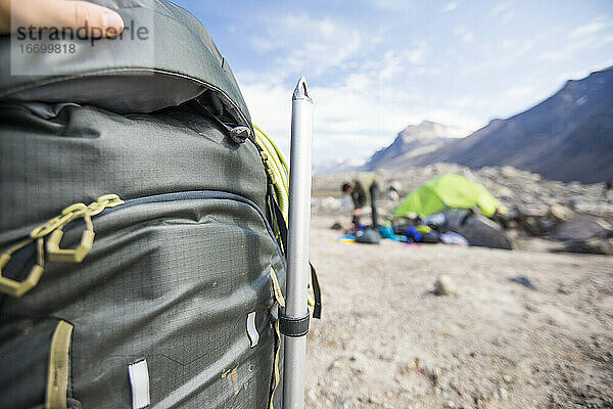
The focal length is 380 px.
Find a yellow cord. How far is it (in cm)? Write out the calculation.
Position in the image: (278, 173)
Endpoints: (257, 126), (313, 304)
Apparent size = sqrt((313 - 257)**2 + (304 - 126)**2) = 187 px
True size ~ 27.0 cm
Distance from the camera = focal length * true size / apparent size = 380 * 27.0 / 187 = 54.9 cm
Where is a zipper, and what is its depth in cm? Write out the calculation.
Position in the image: (193, 196)
Endpoints: (68, 227), (261, 209)
Apparent size = sqrt((261 - 68)**2 + (227 - 209)**2) = 194 px
True size ~ 23.1 cm
Distance from the camera = focal length * true size / apparent size = 380 * 23.1 / 194 = 45.2 cm
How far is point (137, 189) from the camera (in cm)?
42.0
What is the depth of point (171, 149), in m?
0.43
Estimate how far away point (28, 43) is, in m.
0.39
